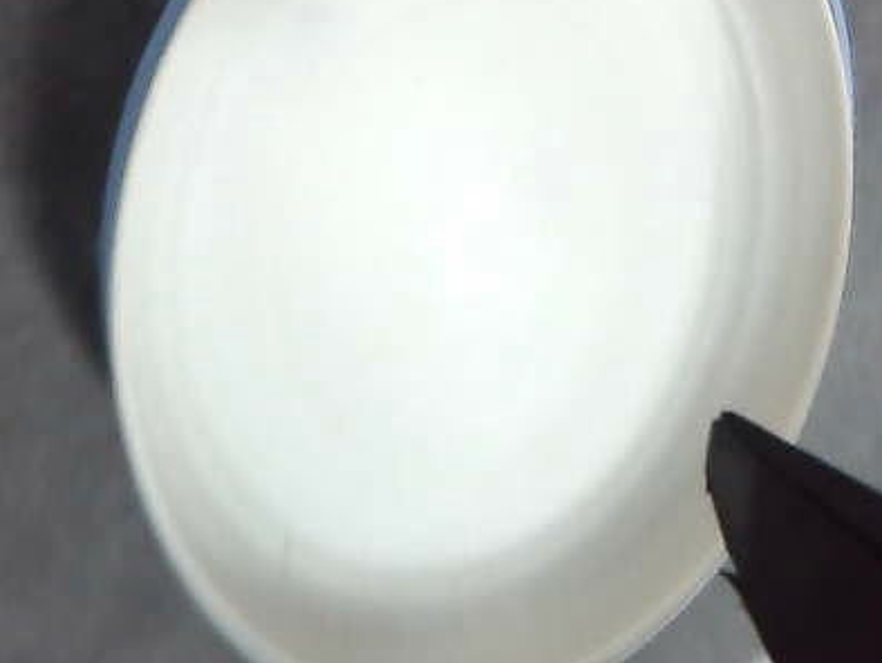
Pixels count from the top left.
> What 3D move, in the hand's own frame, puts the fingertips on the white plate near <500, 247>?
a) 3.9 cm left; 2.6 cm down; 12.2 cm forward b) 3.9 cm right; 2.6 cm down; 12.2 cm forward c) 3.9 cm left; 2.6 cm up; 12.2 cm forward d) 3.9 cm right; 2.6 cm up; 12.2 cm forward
b
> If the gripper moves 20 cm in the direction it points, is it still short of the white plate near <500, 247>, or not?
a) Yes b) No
b
